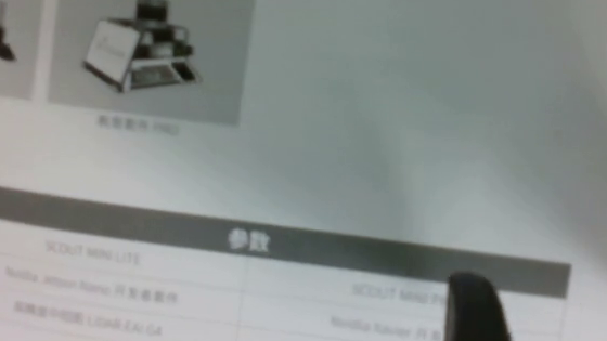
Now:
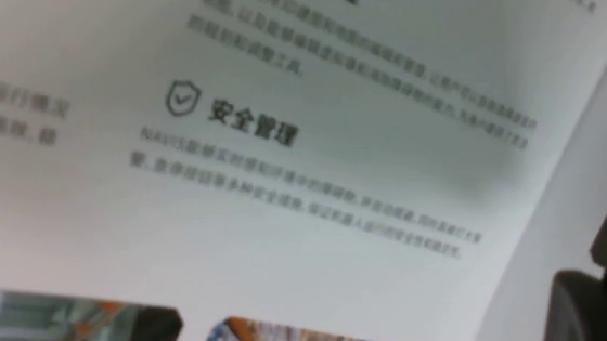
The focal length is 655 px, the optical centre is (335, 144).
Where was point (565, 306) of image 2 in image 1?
on the gripper
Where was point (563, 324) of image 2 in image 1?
on the gripper
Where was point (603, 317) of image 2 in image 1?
on the gripper
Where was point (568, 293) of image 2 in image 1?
on the gripper
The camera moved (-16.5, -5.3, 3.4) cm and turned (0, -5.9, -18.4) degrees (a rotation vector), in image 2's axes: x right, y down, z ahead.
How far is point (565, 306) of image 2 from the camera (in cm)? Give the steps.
Same point in image 1: it moves with the camera, so can't triangulate
Estimated depth ≈ 10.6 cm
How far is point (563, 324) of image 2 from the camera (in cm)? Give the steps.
Same point in image 1: it moves with the camera, so can't triangulate
Estimated depth ≈ 10.7 cm
